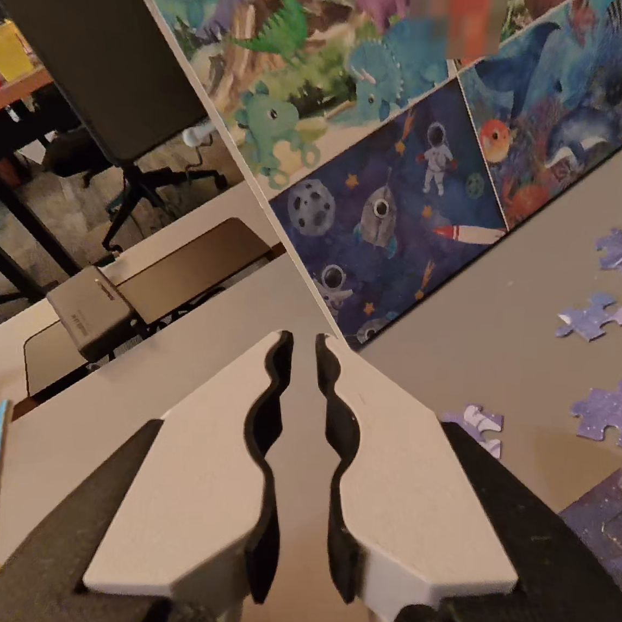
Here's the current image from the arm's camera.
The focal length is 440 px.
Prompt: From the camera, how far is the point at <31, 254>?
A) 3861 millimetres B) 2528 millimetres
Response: B)

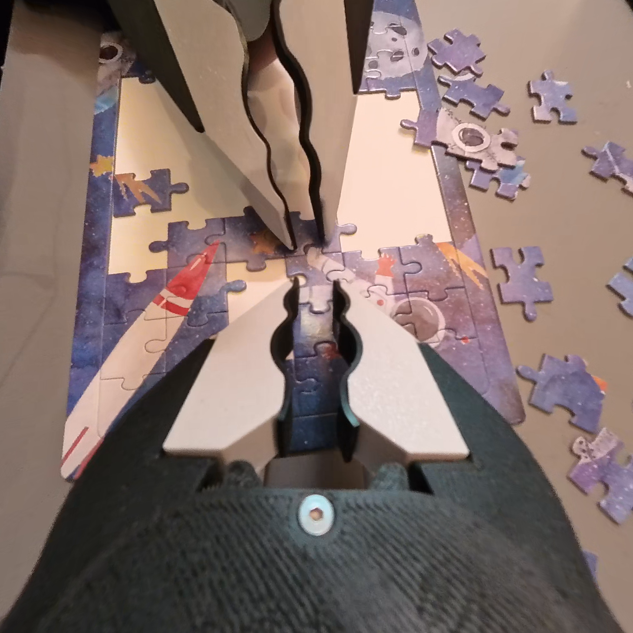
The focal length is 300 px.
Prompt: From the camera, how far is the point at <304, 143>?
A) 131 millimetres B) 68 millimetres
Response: A)

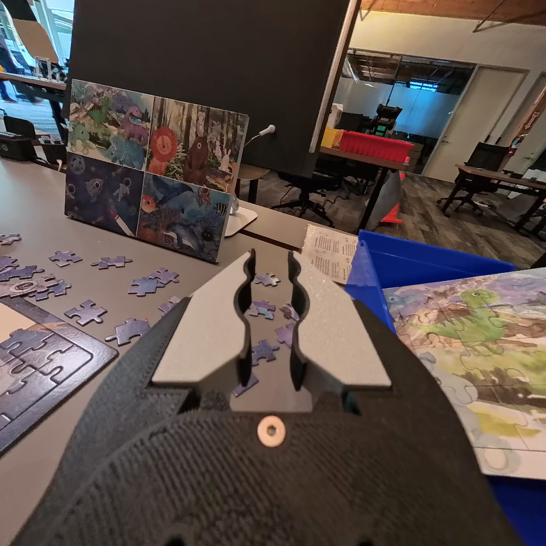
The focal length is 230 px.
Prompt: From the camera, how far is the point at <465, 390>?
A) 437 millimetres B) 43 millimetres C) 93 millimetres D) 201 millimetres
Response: D)

